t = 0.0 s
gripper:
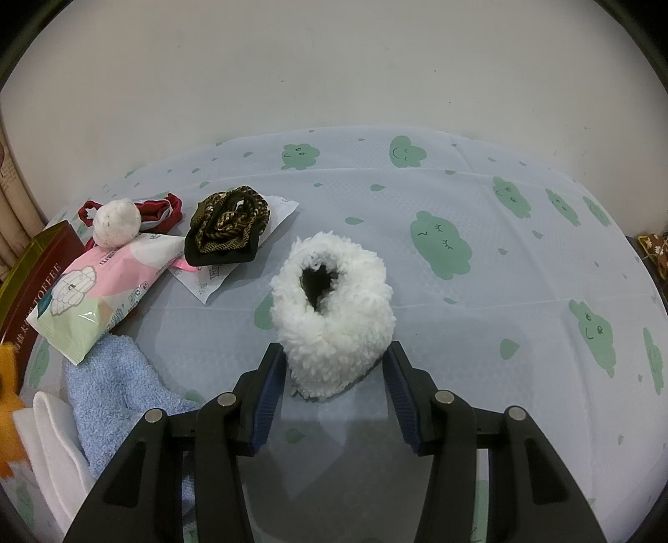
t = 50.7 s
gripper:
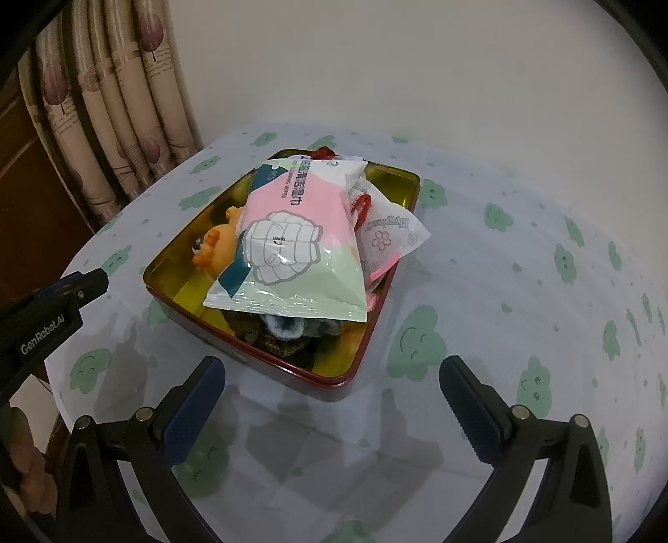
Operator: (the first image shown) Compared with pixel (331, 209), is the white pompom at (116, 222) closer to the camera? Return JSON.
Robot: {"answer": true}
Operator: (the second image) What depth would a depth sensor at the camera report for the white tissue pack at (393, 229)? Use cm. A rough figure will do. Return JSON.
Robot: {"answer_cm": 17}
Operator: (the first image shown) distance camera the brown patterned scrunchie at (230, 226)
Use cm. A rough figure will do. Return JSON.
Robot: {"answer_cm": 15}
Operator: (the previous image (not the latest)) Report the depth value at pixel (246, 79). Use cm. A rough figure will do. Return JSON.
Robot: {"answer_cm": 26}
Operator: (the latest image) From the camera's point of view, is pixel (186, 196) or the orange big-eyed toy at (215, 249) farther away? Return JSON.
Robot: {"answer": "pixel (186, 196)"}
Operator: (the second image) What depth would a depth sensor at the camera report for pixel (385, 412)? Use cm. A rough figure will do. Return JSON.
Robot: {"answer_cm": 16}
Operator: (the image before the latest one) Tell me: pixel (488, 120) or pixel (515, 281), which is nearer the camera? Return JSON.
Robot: {"answer": "pixel (515, 281)"}
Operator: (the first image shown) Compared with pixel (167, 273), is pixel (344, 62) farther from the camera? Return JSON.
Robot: {"answer": true}
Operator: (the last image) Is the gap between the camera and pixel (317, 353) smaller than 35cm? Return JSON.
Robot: {"answer": true}
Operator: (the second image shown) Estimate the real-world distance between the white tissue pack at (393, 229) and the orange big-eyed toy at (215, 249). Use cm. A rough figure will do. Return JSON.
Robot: {"answer_cm": 13}
